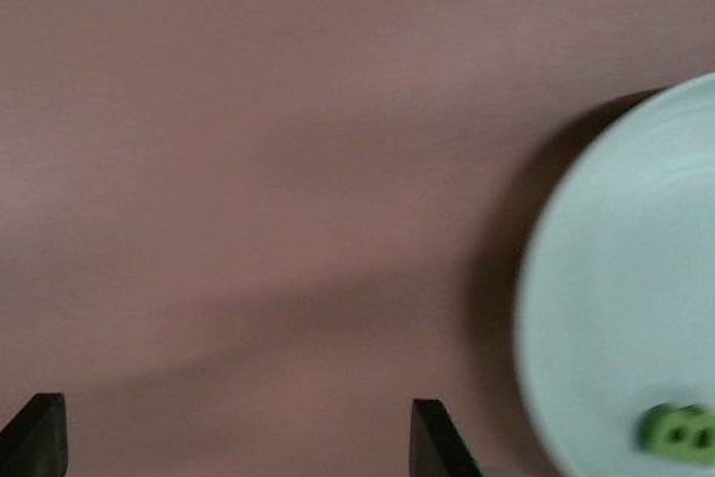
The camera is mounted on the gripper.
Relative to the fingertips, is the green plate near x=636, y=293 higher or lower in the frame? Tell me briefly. In the frame, the green plate near x=636, y=293 appears higher than the fingertips.
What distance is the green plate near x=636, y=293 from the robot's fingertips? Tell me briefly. About 7.5 inches from the green plate.
